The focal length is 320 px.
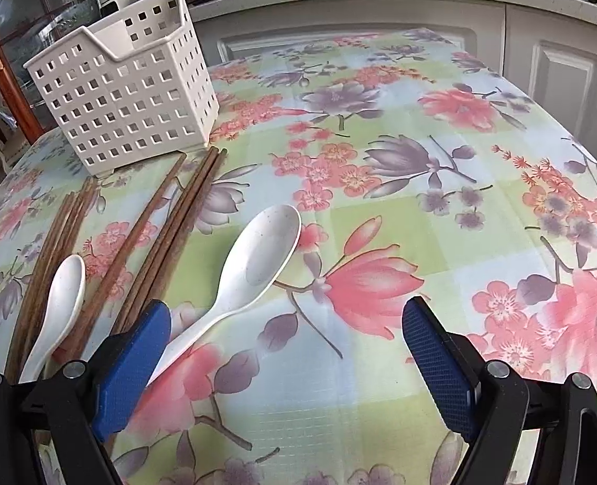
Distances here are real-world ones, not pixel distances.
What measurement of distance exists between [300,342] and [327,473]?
62 mm

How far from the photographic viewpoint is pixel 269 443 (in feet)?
0.378

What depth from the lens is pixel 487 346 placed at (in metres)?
0.122

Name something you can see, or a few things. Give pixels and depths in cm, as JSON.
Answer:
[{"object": "cream perforated utensil basket", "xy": [128, 93], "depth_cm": 22.2}, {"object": "white spoon", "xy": [60, 302], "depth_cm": 16.9}, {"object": "round table", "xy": [469, 213], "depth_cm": 17.1}]

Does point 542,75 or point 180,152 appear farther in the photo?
point 542,75

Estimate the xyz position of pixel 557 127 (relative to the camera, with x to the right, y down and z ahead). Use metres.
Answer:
(0.234, -0.097, 0.207)

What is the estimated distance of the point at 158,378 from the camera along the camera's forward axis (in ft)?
0.465

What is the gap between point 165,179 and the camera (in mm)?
243

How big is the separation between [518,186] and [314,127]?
169 mm

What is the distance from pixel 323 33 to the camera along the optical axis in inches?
23.21

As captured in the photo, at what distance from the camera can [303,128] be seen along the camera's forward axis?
0.864 feet

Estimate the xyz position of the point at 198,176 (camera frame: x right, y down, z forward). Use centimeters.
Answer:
(-7.7, -5.0, 23.6)

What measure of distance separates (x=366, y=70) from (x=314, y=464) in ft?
1.210

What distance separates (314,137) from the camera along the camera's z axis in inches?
9.85

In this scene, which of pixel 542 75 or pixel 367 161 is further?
pixel 542 75

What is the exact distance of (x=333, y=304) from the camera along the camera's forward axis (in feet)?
0.503

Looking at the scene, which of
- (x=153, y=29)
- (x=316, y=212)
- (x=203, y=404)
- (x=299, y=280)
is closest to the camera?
(x=203, y=404)

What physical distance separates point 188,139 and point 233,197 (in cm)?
8.9
